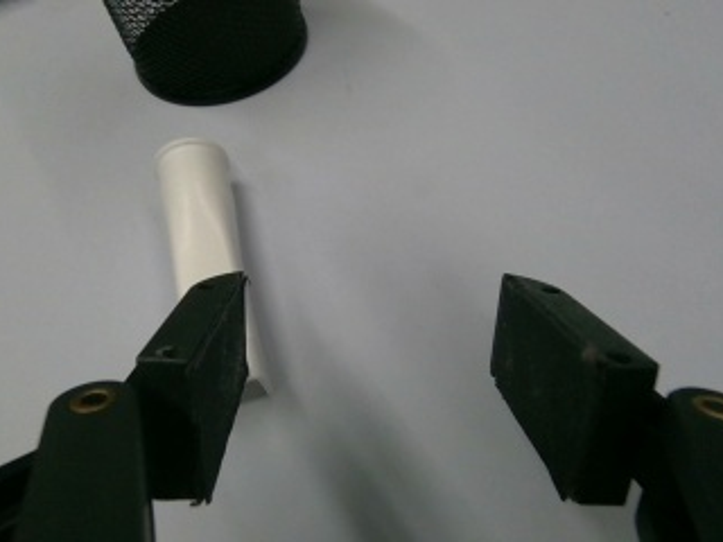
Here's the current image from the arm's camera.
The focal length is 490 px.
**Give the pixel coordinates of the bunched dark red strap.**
No bunched dark red strap in view, so I can't say.

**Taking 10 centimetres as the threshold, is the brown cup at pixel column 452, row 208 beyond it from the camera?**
I can't answer that: there isn't a brown cup in the photo.

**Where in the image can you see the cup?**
column 211, row 46

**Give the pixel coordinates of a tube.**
column 204, row 233

